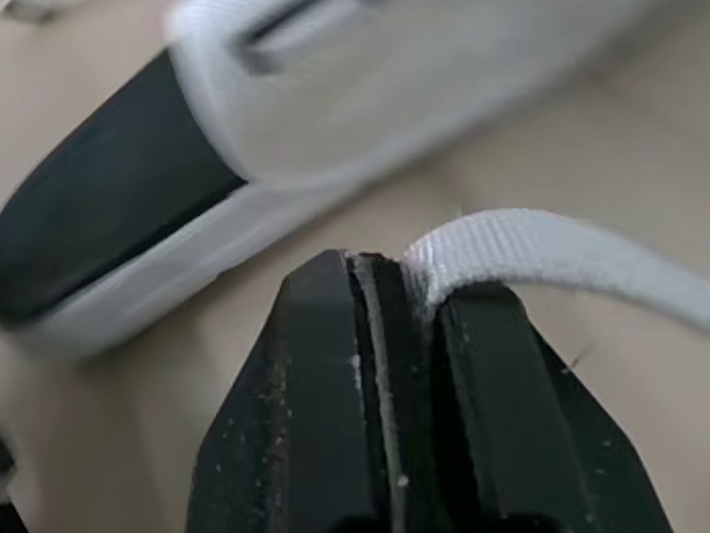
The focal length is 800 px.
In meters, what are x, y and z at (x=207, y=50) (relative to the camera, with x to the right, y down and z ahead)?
(-0.030, -0.044, 0.159)

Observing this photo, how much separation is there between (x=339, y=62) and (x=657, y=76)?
0.226ft

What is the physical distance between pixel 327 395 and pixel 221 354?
0.15 m

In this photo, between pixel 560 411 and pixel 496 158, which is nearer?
pixel 560 411

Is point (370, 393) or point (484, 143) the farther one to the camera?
point (484, 143)

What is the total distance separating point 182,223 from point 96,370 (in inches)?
2.48

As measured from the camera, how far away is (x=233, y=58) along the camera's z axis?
15.9cm

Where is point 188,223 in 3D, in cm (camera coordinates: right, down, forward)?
(-4.3, -1.1, 20.4)

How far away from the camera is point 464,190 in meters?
0.18

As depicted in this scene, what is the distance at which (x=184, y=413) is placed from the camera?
0.21 m

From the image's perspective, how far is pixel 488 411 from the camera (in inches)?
2.52

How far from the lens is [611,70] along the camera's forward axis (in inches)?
6.98

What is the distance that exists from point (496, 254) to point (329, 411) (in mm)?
25

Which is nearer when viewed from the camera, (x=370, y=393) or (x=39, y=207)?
(x=370, y=393)

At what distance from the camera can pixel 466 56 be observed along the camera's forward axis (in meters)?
0.18

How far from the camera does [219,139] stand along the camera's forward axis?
0.573ft

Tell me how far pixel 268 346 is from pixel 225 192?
13.3cm

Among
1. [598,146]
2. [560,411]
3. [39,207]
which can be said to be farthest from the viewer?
[39,207]

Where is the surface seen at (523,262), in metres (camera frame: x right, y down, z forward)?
(0.017, -0.001, 0.080)

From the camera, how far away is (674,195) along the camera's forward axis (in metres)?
0.16

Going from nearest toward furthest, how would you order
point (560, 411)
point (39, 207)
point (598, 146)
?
point (560, 411), point (598, 146), point (39, 207)

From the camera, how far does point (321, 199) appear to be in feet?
0.67

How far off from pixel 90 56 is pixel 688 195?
22.8 centimetres
